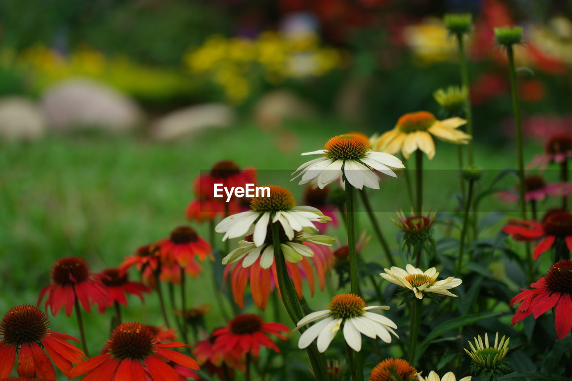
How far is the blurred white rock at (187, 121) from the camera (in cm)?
469.9
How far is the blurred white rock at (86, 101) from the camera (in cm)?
444.9
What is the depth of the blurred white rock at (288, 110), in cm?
483.2
